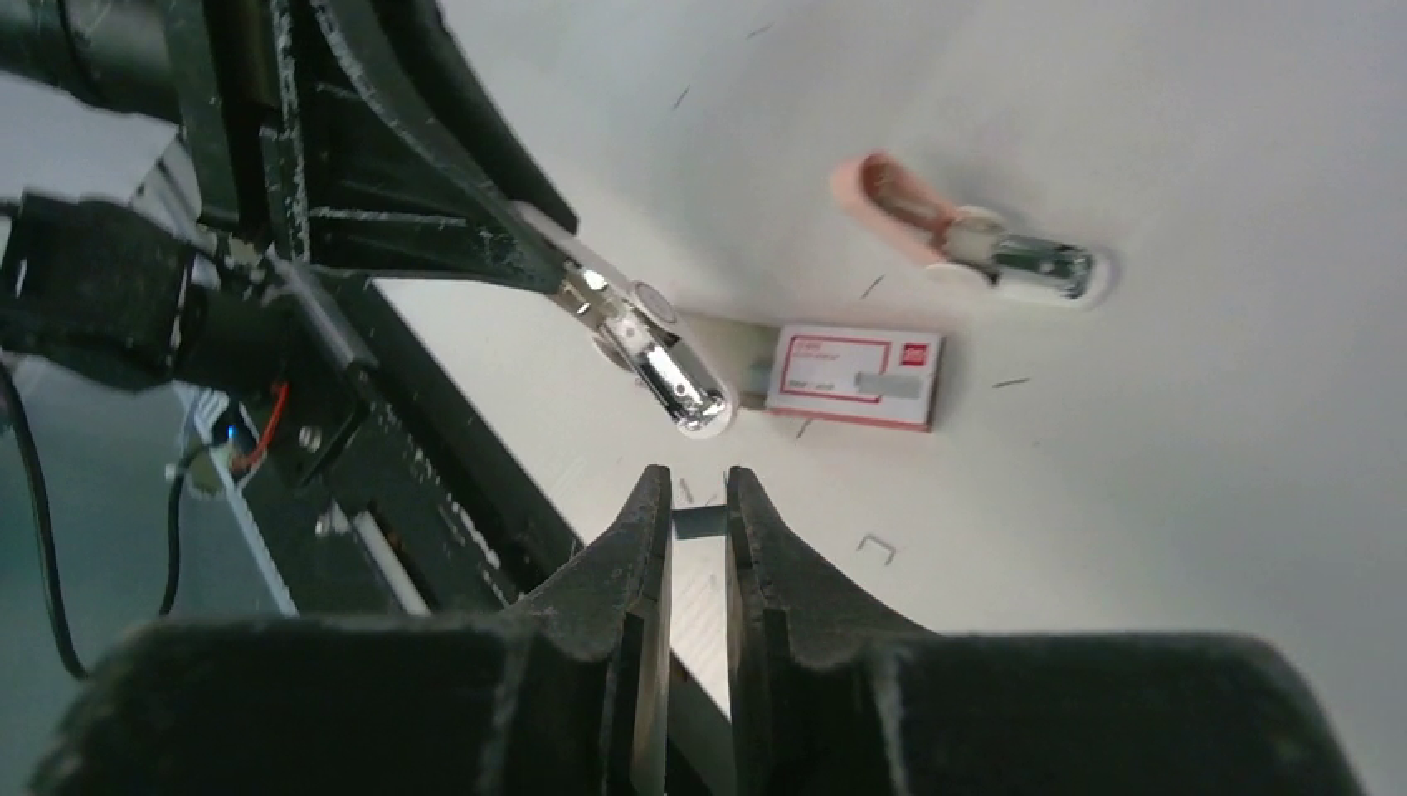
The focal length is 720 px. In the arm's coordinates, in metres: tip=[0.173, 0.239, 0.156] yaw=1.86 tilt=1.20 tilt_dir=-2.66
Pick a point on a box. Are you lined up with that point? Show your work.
Box: pixel (851, 373)
Where the gripper would land if lowered straight down: (872, 534)
Offset right in the picture ≈ -0.001 m
Offset up in the picture ≈ 0.063 m
Picture right, in the arm's axes = (cos(yaw), sin(yaw)) = (cos(1.86), sin(1.86)) = (-0.285, 0.958)
Picture up, in the arm's axes = (-sin(yaw), cos(yaw)) = (-0.958, -0.285)
Move = offset right × picture right + offset up × picture up = -0.001 × (-0.285, 0.958) + 0.063 × (-0.958, -0.285) = (-0.060, -0.019) m
Target = tip + move = (0.173, 0.239) + (-0.060, -0.019) = (0.113, 0.220) m
Distance to move = √((-0.060)² + (-0.019)²) = 0.063 m
Lined up (within 0.02 m)? 0.063 ≥ 0.02, so no
